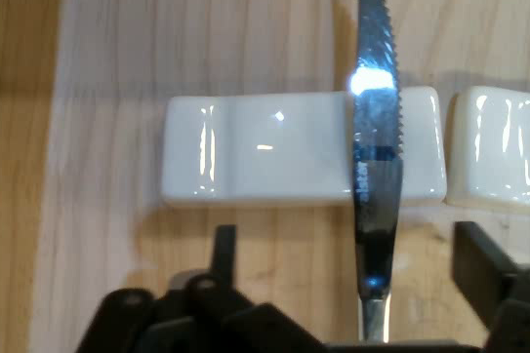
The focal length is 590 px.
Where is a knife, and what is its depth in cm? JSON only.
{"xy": [374, 164], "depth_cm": 21.7}
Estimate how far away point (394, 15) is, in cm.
24.5
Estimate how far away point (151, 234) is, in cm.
24.6
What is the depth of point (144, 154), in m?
0.251
